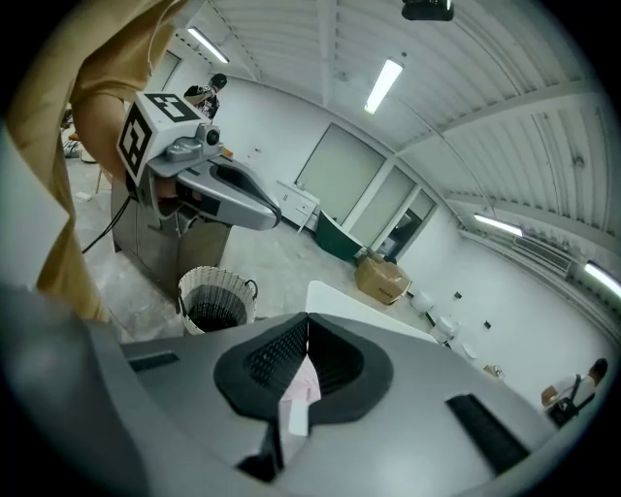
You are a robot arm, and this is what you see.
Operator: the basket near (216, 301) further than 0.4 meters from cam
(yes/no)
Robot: yes
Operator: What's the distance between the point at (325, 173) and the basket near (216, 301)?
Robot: Roughly 3.33 meters.
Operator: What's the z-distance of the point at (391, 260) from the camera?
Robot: Roughly 3.09 meters.
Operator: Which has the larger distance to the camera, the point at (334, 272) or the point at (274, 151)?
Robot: It would be the point at (274, 151).
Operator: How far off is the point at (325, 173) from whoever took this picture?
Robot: I'd estimate 3.26 meters.
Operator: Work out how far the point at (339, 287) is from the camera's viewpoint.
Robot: Looks like 2.15 meters.
